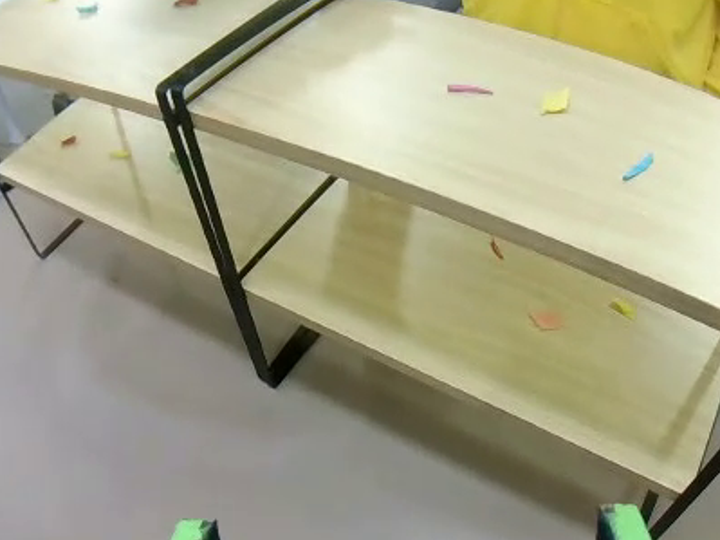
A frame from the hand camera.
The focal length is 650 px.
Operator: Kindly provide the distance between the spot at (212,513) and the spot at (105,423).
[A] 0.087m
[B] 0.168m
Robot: B
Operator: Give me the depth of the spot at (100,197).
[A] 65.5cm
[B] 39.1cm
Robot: A
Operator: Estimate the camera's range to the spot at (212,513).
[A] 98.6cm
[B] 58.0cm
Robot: B
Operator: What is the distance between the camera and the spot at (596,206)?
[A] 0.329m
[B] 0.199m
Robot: A
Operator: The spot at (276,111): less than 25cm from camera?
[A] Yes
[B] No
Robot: B
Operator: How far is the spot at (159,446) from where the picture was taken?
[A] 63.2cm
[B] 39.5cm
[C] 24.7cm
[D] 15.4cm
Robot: A
